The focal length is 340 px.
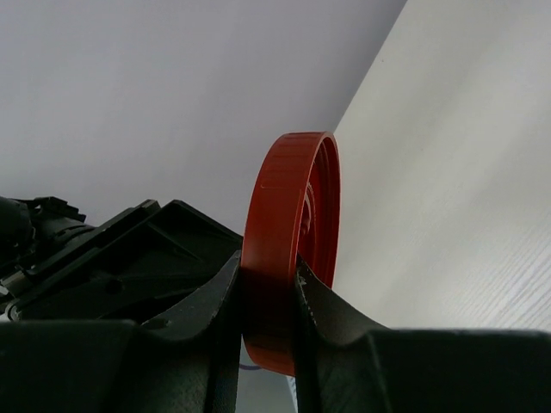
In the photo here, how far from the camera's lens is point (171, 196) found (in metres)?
0.80

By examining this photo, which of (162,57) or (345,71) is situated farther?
(345,71)

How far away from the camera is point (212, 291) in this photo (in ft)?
0.30

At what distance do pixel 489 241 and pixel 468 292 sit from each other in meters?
0.06

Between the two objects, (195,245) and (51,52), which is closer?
(195,245)

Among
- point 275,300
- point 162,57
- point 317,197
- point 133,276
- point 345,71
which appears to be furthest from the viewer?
point 345,71

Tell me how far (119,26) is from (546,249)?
2.372 ft

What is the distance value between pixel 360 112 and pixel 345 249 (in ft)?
0.91

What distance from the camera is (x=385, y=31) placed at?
2.352 ft

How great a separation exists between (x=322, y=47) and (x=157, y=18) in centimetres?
33.0

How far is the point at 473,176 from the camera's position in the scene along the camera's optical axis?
0.39 m

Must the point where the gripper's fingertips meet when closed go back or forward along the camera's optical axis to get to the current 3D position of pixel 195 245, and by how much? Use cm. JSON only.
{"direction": "forward", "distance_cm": 4.2}

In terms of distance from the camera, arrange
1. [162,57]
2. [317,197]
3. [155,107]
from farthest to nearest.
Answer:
[155,107], [162,57], [317,197]

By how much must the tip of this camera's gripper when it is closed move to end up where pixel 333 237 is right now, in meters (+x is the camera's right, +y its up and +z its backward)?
(0.043, 0.001, -0.081)

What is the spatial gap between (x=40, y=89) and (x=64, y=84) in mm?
44

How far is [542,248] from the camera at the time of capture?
0.30m

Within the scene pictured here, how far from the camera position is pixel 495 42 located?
418 mm

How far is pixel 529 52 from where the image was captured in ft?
1.22

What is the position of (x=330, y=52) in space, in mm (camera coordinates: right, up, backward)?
(117, 336, -715)

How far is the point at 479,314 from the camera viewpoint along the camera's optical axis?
335 mm

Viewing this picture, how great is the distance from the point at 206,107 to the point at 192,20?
16.4 centimetres

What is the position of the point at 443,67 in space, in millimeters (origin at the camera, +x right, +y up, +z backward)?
(246, 207, -487)

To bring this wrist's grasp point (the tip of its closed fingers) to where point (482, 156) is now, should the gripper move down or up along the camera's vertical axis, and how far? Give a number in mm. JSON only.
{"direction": "up", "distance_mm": 82}

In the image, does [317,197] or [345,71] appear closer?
[317,197]

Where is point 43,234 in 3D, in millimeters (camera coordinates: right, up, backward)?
(-161, -17, -232)

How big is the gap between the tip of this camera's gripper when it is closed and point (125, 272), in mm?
88

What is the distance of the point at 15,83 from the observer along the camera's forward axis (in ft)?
2.05
